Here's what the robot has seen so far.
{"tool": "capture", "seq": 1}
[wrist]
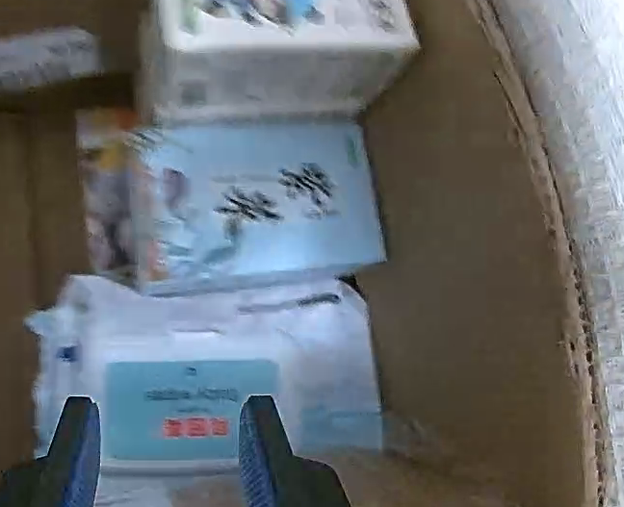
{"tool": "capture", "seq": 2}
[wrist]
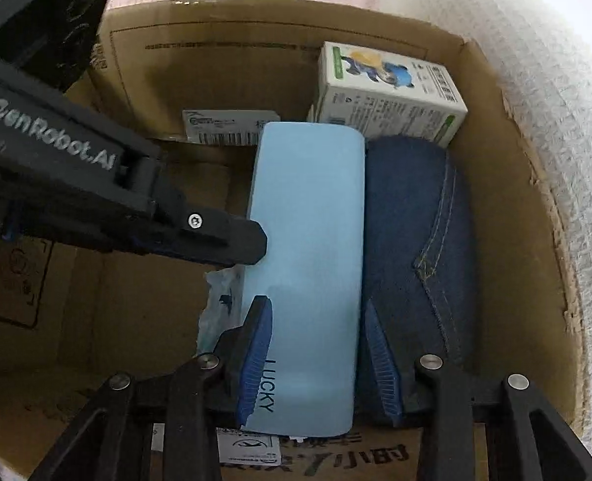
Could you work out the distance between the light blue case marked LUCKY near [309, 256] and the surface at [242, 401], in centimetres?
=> 7.9 centimetres
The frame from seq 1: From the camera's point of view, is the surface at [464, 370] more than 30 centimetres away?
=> No
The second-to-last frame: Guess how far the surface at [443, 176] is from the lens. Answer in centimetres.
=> 19.2 centimetres
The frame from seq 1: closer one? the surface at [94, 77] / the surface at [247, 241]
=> The surface at [247, 241]
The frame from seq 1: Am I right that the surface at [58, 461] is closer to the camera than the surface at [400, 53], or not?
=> Yes
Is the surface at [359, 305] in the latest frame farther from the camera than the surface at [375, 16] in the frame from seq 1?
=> No
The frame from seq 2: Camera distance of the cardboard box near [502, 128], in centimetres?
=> 13.2 centimetres
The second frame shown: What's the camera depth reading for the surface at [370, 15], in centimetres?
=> 15.1 centimetres
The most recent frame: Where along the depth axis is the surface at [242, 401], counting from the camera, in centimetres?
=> 7.3 centimetres
